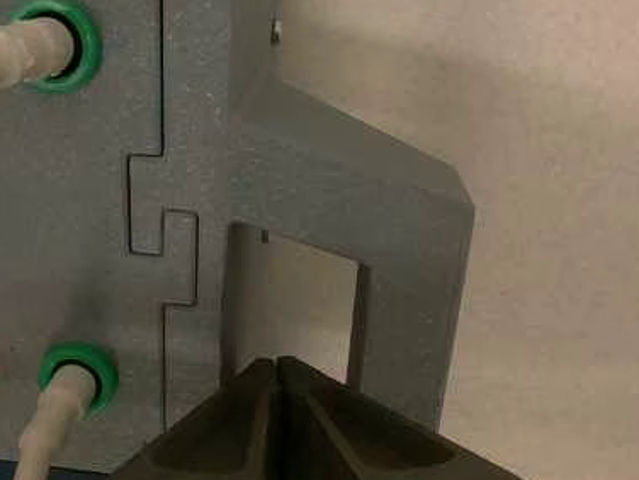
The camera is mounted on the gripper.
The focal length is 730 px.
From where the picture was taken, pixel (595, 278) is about 165 mm away.
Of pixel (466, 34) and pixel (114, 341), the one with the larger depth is pixel (466, 34).
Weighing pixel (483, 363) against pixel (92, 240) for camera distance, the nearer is pixel (92, 240).
